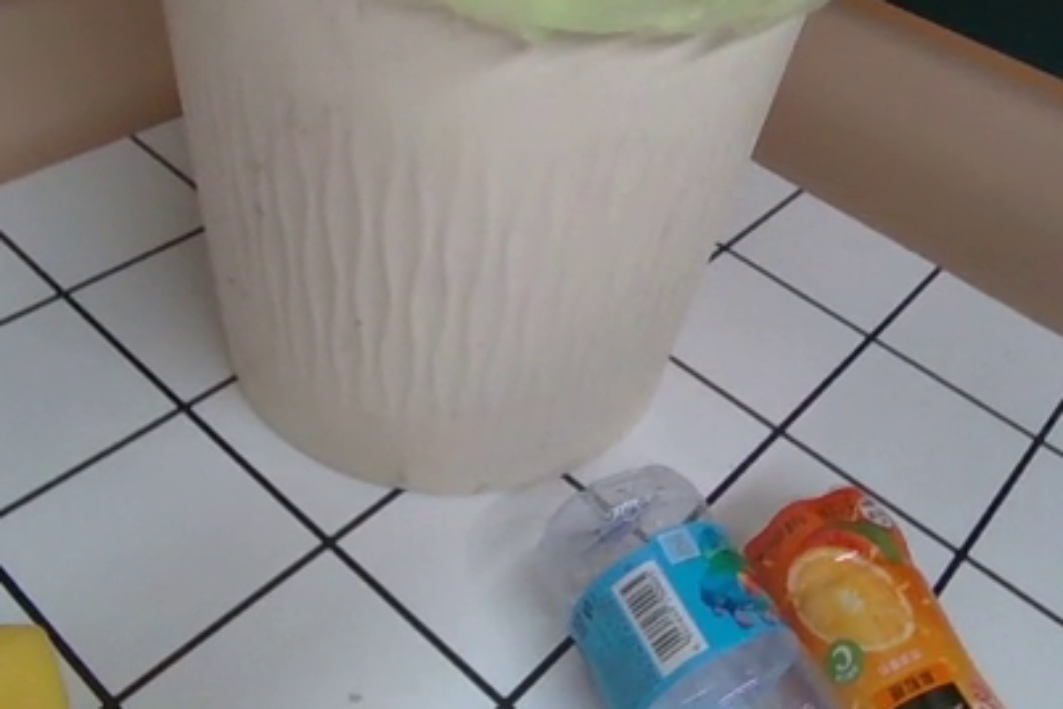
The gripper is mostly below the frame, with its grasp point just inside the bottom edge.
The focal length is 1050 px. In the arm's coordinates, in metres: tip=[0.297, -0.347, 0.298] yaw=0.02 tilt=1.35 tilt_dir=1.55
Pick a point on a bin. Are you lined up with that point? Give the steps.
Bin: pixel (482, 17)
Going straight down, the gripper lands: below the picture
Error right in the picture ~ -0.019 m
Error up in the picture ~ 0.213 m
Picture right, in the arm's axes = (cos(yaw), sin(yaw)) = (cos(0.02), sin(0.02)) = (1.000, 0.020)
Picture up, in the arm's axes = (-sin(yaw), cos(yaw)) = (-0.020, 1.000)
Move = error right * picture right + error up * picture up = -0.019 * (1.000, 0.020) + 0.213 * (-0.020, 1.000) = (-0.023, 0.213) m
Goal = tip + move = (0.297, -0.347) + (-0.023, 0.213) = (0.274, -0.134) m
Length of the move = sqrt((-0.023)**2 + 0.213**2) = 0.214 m
Lined up (within 0.02 m)? 0.214 >= 0.02, so no
